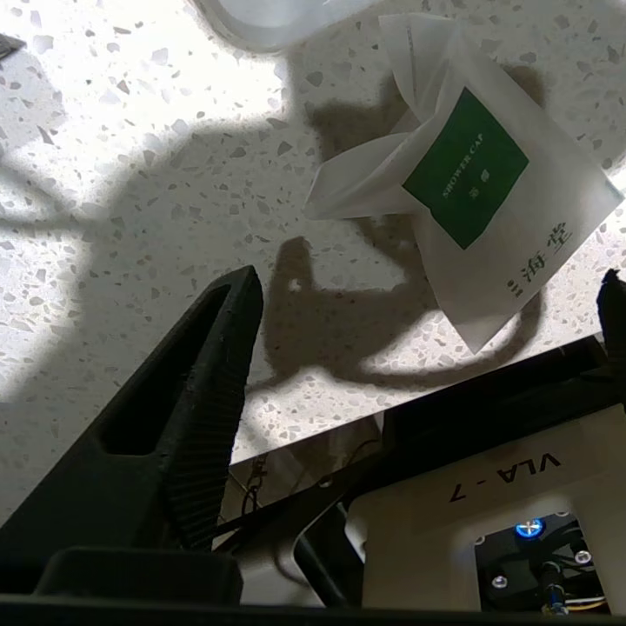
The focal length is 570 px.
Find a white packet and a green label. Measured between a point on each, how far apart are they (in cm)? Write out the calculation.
White packet: pixel (507, 196), depth ≈ 14.6 cm
Green label: pixel (468, 170), depth ≈ 13.6 cm
Offset across the image ≈ 1.2 cm
Depth offset = 14.6 - 13.6 = 1.0 cm
Total distance = sqrt(offset across the image^2 + depth offset^2) = sqrt(1.2^2 + 1.0^2) = 1.6 cm
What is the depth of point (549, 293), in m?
0.195
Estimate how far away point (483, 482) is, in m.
0.304
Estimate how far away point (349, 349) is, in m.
0.205
